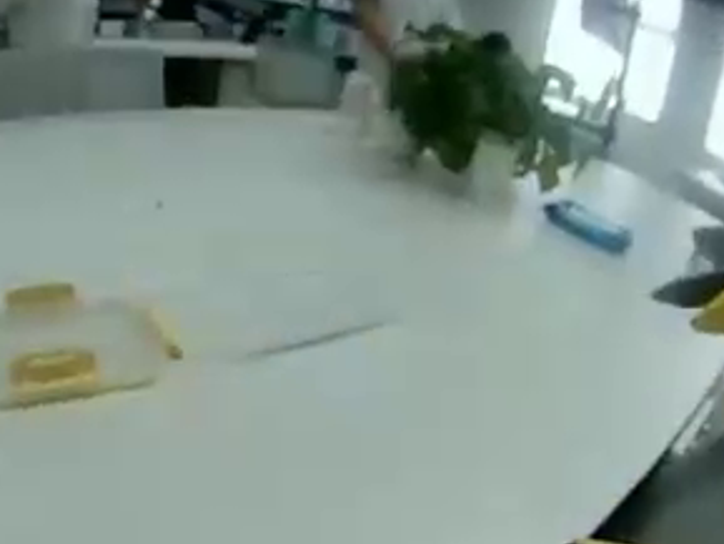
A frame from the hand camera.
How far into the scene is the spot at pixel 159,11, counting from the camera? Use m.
Around 3.59m
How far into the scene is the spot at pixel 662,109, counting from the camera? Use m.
Around 4.09m
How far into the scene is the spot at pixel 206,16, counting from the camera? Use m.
Around 4.39m
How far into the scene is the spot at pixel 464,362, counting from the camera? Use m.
Around 0.47m
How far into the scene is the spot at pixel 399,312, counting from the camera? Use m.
Around 0.52m
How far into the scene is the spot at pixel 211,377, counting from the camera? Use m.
Around 0.38m
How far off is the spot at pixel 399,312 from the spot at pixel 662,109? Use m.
Around 4.74m
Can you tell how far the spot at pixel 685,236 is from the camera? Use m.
Around 1.21m
